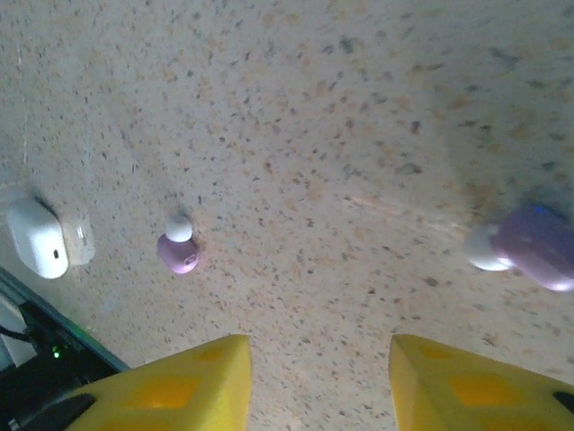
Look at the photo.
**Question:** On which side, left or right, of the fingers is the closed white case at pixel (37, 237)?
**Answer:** Left.

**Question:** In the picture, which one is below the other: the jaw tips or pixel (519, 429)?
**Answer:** Pixel (519, 429).

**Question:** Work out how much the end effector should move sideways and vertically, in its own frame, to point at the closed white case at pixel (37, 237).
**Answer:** 0.19 m to the left, then 0.06 m down.

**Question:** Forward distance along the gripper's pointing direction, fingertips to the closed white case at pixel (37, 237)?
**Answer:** Approximately 0.16 m.

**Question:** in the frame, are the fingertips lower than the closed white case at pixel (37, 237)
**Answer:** Yes.

